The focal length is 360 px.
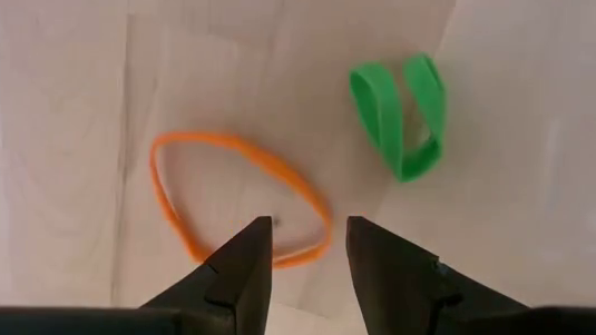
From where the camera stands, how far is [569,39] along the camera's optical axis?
101 mm

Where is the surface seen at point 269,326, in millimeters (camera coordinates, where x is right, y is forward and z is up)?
(-12, 147, -66)

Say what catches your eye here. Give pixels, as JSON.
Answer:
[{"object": "orange band", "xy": [238, 197]}, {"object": "green band", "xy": [400, 112]}]

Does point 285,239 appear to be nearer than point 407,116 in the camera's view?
No

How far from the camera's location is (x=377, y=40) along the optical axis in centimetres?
10.6

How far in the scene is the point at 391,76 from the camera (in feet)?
0.355

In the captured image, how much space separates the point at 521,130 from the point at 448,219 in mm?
35

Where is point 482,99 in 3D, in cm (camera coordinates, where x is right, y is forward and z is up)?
(5.4, 10.8, 2.0)

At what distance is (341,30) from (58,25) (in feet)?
0.300

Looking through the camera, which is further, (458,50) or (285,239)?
(285,239)

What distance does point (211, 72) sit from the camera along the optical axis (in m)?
0.114

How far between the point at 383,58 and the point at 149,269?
0.119 metres

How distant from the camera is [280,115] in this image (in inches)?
4.58

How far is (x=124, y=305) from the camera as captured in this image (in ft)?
0.501

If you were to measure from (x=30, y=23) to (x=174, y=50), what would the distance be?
0.050 metres

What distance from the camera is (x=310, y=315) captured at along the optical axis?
0.143m

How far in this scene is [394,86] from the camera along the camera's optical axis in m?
0.102
